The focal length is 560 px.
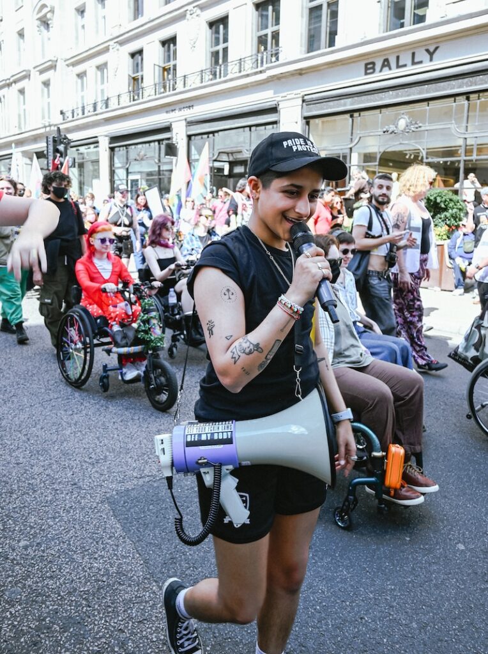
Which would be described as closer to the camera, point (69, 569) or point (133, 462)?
point (69, 569)

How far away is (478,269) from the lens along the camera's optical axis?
16.5ft

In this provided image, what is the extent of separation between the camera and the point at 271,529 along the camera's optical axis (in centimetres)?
184

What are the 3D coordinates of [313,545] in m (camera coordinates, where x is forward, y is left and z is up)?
(3.00, -0.37, -1.17)

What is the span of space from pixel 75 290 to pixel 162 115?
2128 cm

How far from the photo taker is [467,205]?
41.1 ft

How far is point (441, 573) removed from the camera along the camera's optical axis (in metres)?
2.76

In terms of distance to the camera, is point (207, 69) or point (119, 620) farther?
point (207, 69)

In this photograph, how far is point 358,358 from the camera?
3.67m

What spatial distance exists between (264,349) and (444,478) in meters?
2.76

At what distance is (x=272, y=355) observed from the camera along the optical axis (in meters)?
1.59

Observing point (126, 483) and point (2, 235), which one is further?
point (2, 235)

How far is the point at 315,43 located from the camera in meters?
18.4

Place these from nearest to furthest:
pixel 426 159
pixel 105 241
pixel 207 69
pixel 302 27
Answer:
pixel 105 241 → pixel 426 159 → pixel 302 27 → pixel 207 69

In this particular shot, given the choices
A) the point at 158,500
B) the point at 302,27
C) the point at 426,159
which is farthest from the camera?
the point at 302,27

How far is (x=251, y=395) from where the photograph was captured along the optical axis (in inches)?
67.9

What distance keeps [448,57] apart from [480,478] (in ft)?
46.0

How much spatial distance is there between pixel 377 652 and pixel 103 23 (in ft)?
109

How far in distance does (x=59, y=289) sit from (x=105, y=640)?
5.19 m

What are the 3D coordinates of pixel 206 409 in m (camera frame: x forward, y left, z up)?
(1.78, 0.12, -0.26)

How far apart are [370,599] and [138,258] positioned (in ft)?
26.4

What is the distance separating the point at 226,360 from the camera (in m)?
1.58

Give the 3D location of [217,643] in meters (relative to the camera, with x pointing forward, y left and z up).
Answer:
(2.26, 0.11, -1.28)
